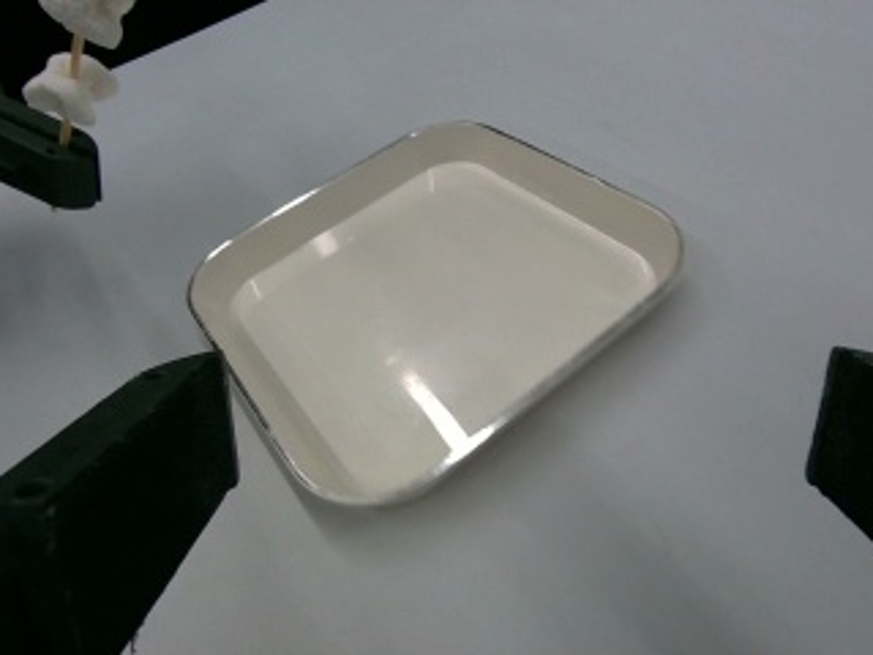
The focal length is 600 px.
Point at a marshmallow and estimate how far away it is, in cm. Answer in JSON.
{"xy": [58, 94], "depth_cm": 18.4}
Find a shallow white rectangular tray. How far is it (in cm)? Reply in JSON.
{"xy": [424, 293], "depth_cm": 22.9}
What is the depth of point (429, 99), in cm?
33.7
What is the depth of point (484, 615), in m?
0.150
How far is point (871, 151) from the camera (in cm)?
23.5
